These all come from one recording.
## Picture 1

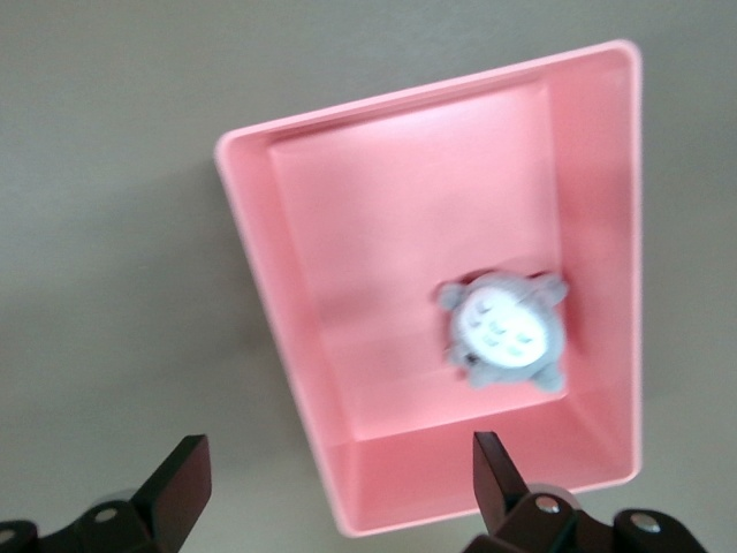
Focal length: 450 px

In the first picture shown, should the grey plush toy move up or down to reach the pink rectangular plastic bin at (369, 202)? Up
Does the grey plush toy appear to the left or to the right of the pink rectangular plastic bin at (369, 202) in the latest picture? Right
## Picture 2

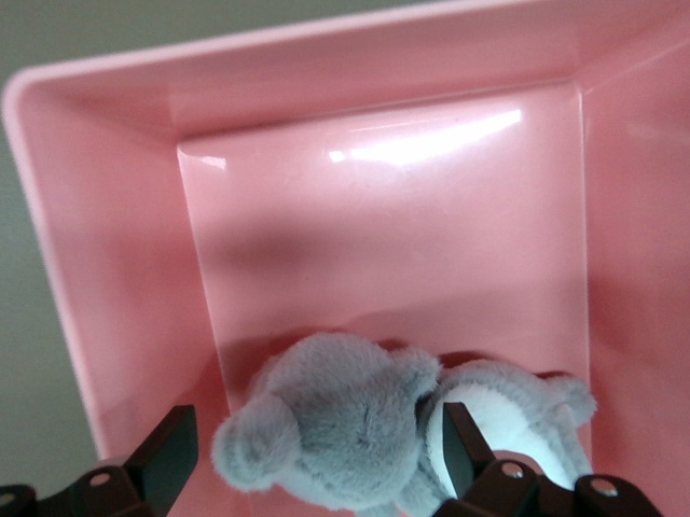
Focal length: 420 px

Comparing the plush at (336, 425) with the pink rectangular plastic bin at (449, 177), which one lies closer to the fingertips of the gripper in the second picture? The plush
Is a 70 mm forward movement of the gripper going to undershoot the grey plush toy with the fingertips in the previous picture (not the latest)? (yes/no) Yes
